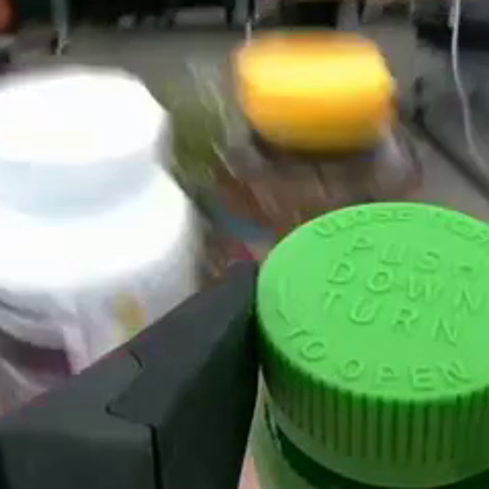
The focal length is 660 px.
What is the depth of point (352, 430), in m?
0.08
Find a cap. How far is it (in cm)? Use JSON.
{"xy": [404, 305], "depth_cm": 9.3}
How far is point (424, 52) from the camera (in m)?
3.44
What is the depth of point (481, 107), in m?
3.30
